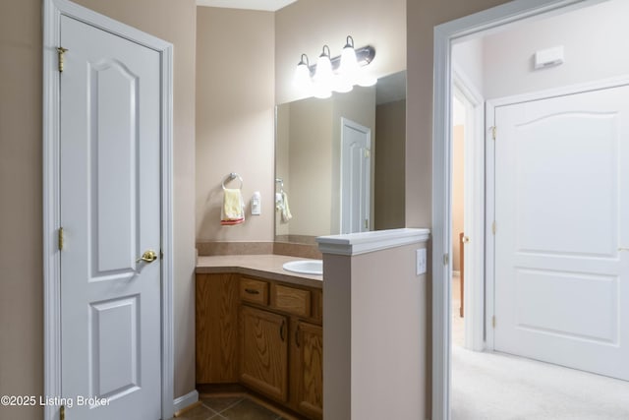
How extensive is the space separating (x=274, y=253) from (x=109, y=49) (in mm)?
1734

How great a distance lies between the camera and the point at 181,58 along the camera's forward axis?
6.80ft

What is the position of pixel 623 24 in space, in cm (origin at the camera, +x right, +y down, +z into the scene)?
(212, -127, 234)

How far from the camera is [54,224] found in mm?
1540

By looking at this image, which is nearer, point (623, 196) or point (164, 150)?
point (164, 150)

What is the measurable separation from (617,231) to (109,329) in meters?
3.28

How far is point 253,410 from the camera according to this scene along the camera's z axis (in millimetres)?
2072

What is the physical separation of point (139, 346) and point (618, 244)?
10.5 feet

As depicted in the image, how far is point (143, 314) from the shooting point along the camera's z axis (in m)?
1.88

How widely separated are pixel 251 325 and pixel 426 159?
1432 millimetres

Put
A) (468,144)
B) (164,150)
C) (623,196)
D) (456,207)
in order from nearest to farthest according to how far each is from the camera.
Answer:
(164,150), (623,196), (468,144), (456,207)

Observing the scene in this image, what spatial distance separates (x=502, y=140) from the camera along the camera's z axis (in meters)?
2.84

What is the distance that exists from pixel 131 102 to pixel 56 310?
1.08m

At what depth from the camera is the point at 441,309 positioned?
167 cm

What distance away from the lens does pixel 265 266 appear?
2234mm

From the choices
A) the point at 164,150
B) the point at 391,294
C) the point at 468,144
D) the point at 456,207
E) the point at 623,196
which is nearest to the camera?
the point at 391,294

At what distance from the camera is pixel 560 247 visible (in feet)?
8.59

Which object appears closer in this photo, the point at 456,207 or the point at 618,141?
the point at 618,141

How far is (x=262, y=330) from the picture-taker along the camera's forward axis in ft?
6.79

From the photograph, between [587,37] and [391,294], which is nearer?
[391,294]

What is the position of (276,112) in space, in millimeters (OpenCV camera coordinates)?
(-313, -805, 2828)

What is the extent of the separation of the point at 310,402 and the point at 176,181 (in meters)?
1.47

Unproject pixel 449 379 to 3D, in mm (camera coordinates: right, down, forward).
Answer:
(678, 848, 1713)
